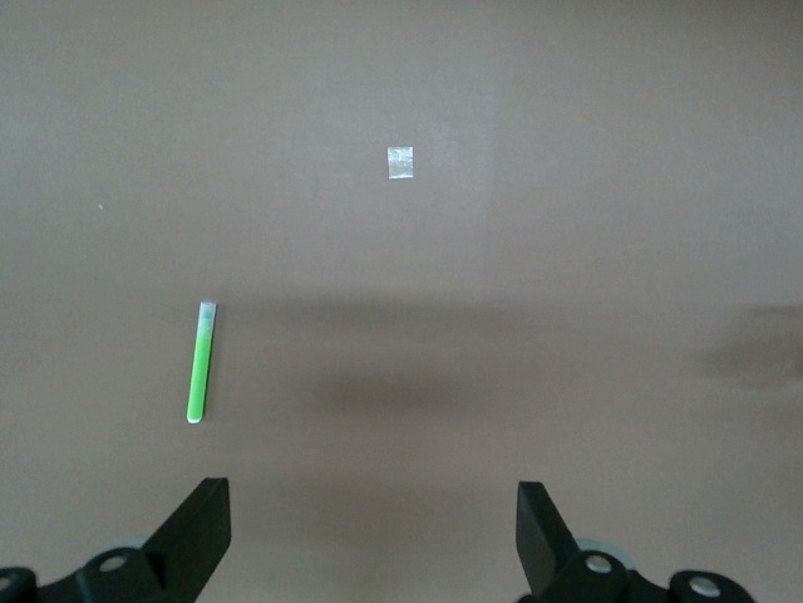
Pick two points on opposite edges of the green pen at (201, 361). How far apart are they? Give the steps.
Actual size ≈ 13.6 cm
Opposite edges: (194, 423), (208, 302)
Size in pixels = √((208 - 194)² + (423 - 302)²) = 122 px
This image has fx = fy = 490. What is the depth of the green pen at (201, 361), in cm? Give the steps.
Distance from the camera = focal length · actual size / size in pixels = 490 · 13.6 / 122 = 54.6 cm
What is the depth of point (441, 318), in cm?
51.2
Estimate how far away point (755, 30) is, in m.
0.451
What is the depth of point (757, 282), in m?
0.503
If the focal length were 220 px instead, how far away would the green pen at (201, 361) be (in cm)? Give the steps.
Distance from the camera = focal length · actual size / size in pixels = 220 · 13.6 / 122 = 24.5 cm
